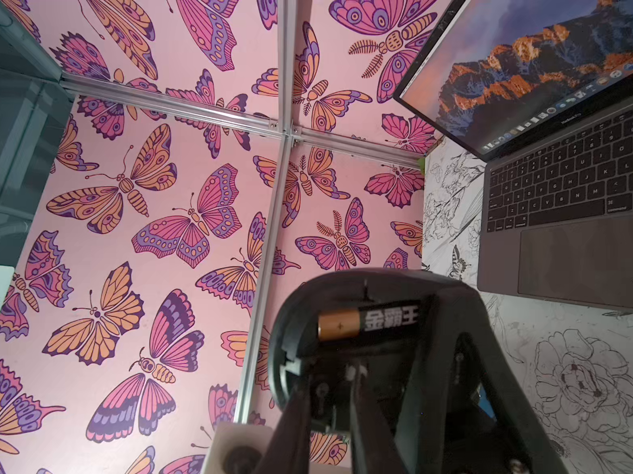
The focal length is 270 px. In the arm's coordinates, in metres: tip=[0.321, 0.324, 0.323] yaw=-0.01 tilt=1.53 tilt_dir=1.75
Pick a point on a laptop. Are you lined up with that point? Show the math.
Laptop: pixel (577, 91)
Going straight down, the gripper lands at: (342, 393)
Gap right in the image ≈ 0.089 m
Gap up in the image ≈ 0.298 m
Image right, in the arm's axes = (cos(yaw), sin(yaw)) = (cos(-0.01), sin(-0.01)) = (1.000, -0.010)
Image up, in the arm's axes = (-sin(yaw), cos(yaw)) = (0.010, 1.000)
Move = gap right × image right + gap up × image up = 0.089 × (1.000, -0.010) + 0.298 × (0.010, 1.000) = (0.092, 0.297) m
Target = tip + move = (0.321, 0.324) + (0.092, 0.297) = (0.413, 0.621) m
Distance to move = √(0.092² + 0.297²) = 0.311 m
Lined up (within 0.02 m)? 0.311 ≥ 0.02, so no
